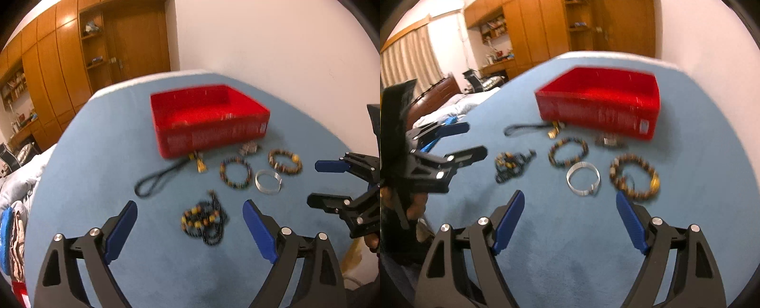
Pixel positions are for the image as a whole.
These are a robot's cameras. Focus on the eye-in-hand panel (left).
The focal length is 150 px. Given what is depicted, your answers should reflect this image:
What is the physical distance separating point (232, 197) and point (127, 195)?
0.17m

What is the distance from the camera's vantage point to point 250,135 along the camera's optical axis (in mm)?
294

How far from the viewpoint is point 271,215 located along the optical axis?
6.96 inches

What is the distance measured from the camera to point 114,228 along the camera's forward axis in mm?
72

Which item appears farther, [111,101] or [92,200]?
[111,101]

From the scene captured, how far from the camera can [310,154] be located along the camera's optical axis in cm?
26.2

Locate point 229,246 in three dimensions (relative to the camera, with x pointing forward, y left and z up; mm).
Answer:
(154, -50, -107)

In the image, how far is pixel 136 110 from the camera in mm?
475

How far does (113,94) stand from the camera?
725mm

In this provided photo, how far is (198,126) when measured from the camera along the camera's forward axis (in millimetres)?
246

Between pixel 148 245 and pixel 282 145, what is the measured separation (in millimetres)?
335

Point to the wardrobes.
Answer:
[54,78]

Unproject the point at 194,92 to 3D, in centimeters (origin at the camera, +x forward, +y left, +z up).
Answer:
(42.1, -1.5, 21.8)

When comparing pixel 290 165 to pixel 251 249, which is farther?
pixel 290 165

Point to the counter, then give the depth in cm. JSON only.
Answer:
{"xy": [99, 166], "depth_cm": 27.5}

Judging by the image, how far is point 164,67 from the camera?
224.8 centimetres

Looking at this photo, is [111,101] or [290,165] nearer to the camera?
[290,165]

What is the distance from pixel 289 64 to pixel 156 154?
71.1 centimetres

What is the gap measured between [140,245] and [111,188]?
0.12 m
